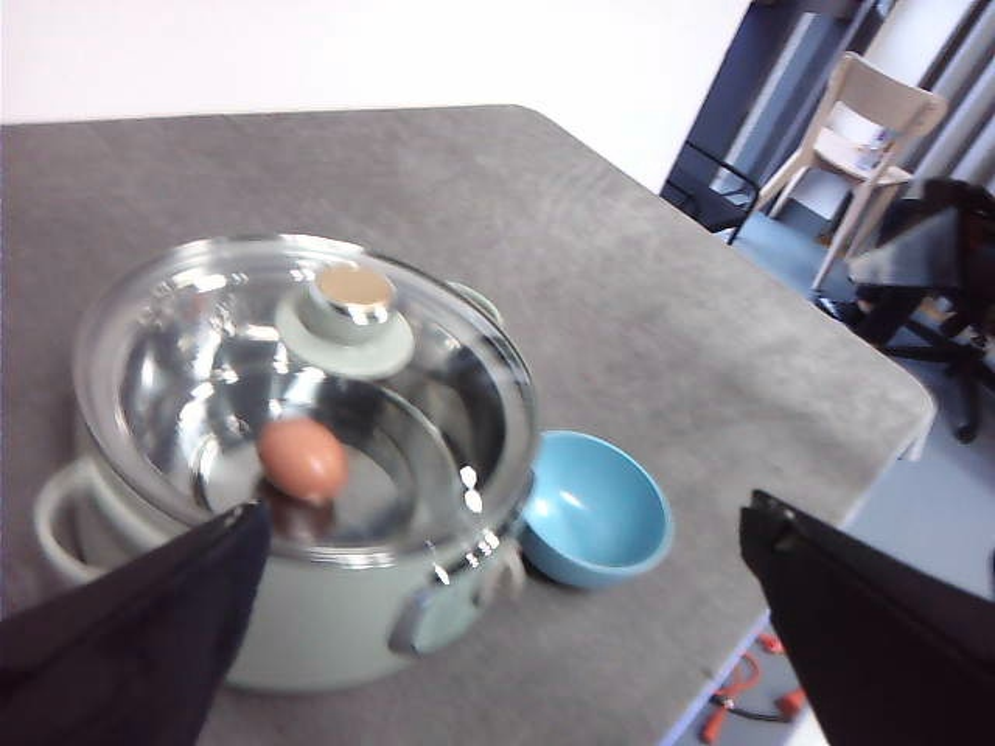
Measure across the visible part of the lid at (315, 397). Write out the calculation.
Real size ≈ 23.6 cm
Endpoints: (74, 353), (536, 439)
Size in pixels = √((536 - 74)² + (439 - 353)²) = 470 px
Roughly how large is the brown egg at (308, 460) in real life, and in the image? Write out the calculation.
Real size ≈ 5.4 cm
Endpoints: (259, 436), (345, 479)
Size in pixels = √((345 - 259)² + (479 - 436)²) = 96 px
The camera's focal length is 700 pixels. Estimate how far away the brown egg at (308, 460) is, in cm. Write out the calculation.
Distance from the camera = focal length · real size / size in pixels = 700 · 5.4 / 96 = 39.4 cm
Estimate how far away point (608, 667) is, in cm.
46.0
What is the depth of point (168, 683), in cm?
9.8
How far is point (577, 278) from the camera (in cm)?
81.6
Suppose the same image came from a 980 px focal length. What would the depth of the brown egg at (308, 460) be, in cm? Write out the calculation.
Distance from the camera = focal length · real size / size in pixels = 980 · 5.4 / 96 = 55.1 cm
